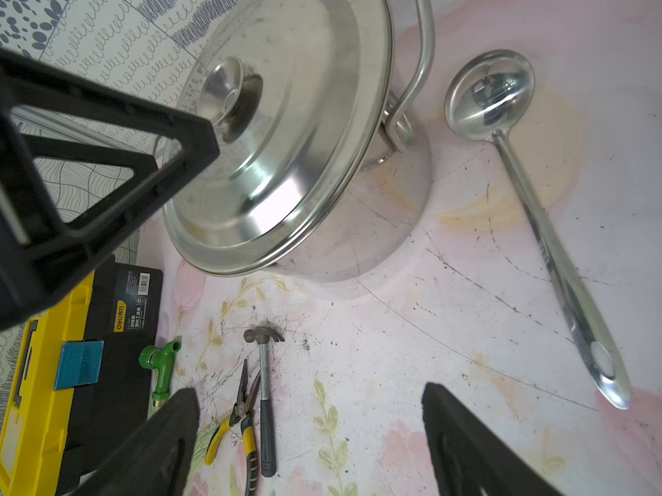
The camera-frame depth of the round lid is 19.5 cm.
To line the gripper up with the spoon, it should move 16.3 cm to the right and 9.0 cm up.
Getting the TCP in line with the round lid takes 1.3 cm to the left and 9.7 cm up.
